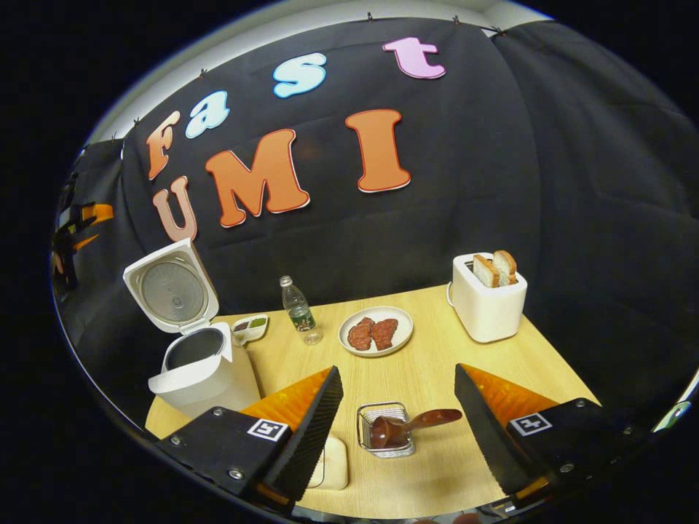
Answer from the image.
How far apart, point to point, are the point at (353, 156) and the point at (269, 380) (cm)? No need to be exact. 77
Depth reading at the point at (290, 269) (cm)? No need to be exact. 85
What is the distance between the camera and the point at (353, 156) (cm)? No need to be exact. 67
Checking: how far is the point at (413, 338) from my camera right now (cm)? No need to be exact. 55
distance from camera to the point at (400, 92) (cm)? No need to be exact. 55
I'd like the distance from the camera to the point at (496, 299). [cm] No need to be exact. 38
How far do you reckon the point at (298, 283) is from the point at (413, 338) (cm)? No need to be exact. 50
